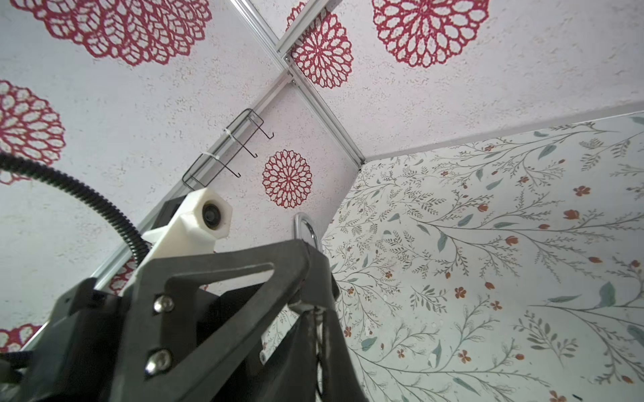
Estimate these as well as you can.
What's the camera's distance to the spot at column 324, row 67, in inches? 25.2 in
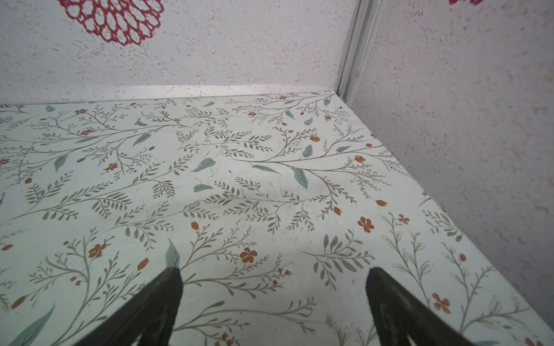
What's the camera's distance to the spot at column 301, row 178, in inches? 9.9 in
